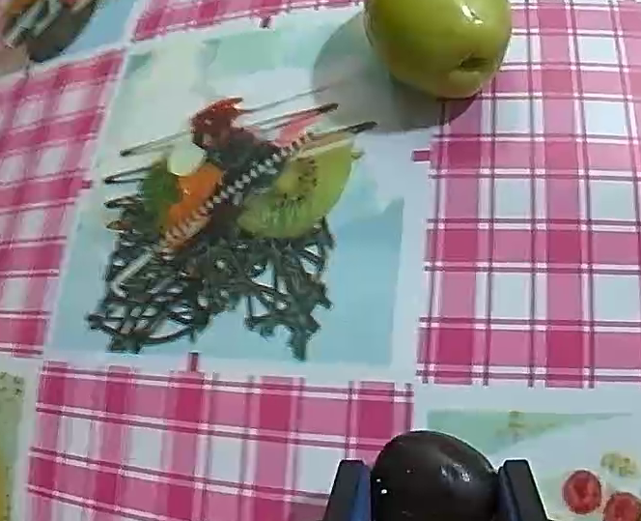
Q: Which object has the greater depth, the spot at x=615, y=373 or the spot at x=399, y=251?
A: spot at x=399, y=251
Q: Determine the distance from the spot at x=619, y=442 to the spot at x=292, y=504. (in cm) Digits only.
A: 8.0
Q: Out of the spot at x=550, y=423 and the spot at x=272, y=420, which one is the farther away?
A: spot at x=272, y=420
